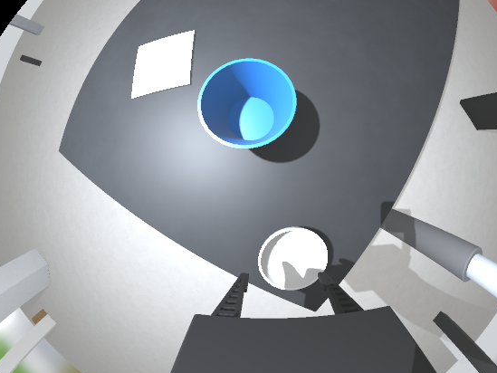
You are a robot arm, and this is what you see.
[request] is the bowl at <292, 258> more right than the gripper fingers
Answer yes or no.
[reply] Yes
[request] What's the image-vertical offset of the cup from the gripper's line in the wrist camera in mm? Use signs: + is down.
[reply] -171
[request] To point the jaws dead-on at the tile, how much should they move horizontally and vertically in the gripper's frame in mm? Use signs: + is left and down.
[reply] [+161, -247]
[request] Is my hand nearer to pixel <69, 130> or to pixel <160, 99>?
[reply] pixel <160, 99>
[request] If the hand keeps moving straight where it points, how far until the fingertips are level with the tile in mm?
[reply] 95
